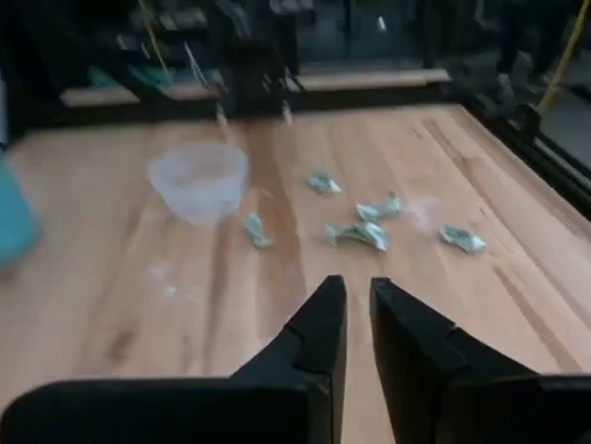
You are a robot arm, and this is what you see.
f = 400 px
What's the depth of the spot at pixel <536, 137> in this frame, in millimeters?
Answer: 566 millimeters
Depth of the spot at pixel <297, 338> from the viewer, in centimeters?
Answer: 7.1 centimeters
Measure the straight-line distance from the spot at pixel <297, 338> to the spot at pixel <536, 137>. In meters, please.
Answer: 0.628 meters
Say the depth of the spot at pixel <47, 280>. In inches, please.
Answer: 15.3 inches
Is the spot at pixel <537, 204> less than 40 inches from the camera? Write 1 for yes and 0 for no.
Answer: 1
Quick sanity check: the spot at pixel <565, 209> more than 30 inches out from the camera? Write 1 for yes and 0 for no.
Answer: 0
